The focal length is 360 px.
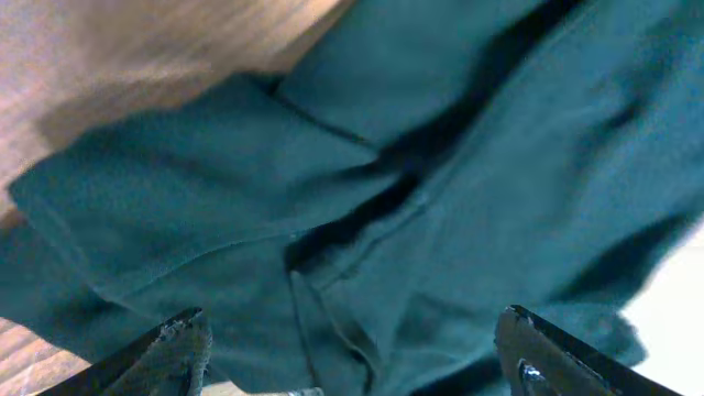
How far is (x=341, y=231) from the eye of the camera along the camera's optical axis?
177mm

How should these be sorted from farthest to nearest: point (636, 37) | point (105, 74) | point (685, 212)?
point (685, 212)
point (636, 37)
point (105, 74)

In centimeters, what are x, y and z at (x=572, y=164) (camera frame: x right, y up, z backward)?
(13.8, 2.1, -22.5)

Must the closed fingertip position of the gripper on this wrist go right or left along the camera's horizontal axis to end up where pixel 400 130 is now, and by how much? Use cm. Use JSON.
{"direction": "right", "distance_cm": 2.4}

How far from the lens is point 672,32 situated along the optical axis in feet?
0.70

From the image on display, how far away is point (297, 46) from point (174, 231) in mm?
109

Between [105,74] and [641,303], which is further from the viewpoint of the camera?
[641,303]

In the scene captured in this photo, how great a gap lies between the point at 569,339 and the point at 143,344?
0.09 m

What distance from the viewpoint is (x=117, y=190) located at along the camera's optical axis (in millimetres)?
152

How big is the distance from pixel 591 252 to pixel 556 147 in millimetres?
84

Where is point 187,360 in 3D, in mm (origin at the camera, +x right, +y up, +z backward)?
(-40, -38, -84)

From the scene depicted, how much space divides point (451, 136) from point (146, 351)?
6.16 inches

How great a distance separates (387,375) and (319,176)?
14.6 cm

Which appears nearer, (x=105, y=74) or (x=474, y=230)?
(x=105, y=74)

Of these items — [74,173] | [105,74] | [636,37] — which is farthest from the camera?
[636,37]

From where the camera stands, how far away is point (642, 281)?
24.7cm

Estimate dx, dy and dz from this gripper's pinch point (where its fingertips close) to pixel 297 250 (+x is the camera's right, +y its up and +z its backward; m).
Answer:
(-0.027, 0.008, -0.081)

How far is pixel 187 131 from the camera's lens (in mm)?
159

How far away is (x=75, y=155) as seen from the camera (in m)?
0.15

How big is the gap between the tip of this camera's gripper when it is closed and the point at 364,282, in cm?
8.5

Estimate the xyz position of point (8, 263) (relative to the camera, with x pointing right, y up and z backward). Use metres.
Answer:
(-0.179, -0.034, -0.182)

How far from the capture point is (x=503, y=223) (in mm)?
228

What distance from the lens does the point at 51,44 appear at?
6.54 inches

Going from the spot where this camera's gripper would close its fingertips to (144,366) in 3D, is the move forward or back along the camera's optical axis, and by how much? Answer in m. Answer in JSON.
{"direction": "back", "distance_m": 0.028}

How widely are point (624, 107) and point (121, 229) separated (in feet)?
0.95

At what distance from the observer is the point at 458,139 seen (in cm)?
17.7

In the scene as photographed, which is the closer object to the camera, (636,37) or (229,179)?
(229,179)
